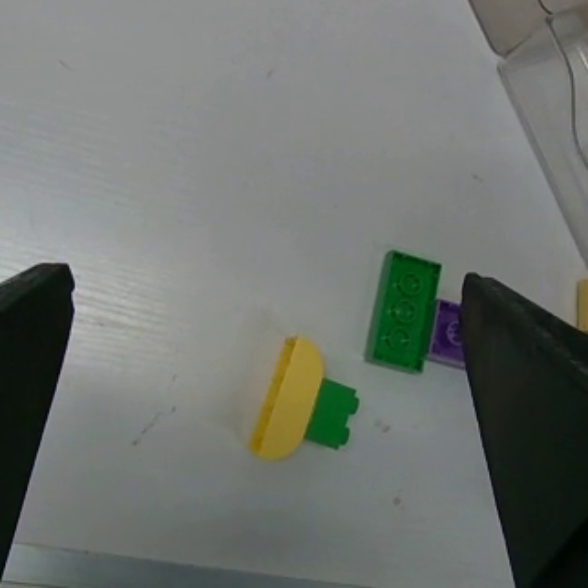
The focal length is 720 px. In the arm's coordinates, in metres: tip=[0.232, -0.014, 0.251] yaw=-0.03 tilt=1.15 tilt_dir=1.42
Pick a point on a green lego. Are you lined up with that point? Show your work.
Green lego: at (406, 304)
Going straight down, the gripper lands at: (164, 347)
Error right in the picture ≈ 0.134 m
Error up in the picture ≈ 0.027 m
Picture right, in the arm's axes = (cos(yaw), sin(yaw)) = (cos(-0.03), sin(-0.03)) = (1.000, -0.030)
Picture up, in the arm's axes = (-sin(yaw), cos(yaw)) = (0.030, 1.000)
Move = error right * picture right + error up * picture up = 0.134 * (1.000, -0.030) + 0.027 * (0.030, 1.000) = (0.135, 0.023) m
Goal = tip + move = (0.232, -0.014) + (0.135, 0.023) = (0.367, 0.009) m
Distance to move = sqrt(0.135^2 + 0.023^2) = 0.137 m
Lined up (within 0.02 m)? 0.137 >= 0.02, so no
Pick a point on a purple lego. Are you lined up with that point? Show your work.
Purple lego: at (446, 349)
Going straight down, the gripper lands at: (164, 347)
Error right in the picture ≈ 0.154 m
Error up in the picture ≈ 0.002 m
Picture right, in the arm's axes = (cos(yaw), sin(yaw)) = (cos(-0.03), sin(-0.03)) = (1.000, -0.030)
Picture up, in the arm's axes = (-sin(yaw), cos(yaw)) = (0.030, 1.000)
Move = error right * picture right + error up * picture up = 0.154 * (1.000, -0.030) + 0.002 * (0.030, 1.000) = (0.154, -0.003) m
Goal = tip + move = (0.232, -0.014) + (0.154, -0.003) = (0.386, -0.017) m
Distance to move = sqrt(0.154^2 + (-0.003)^2) = 0.154 m
Lined up (within 0.02 m)? 0.154 >= 0.02, so no
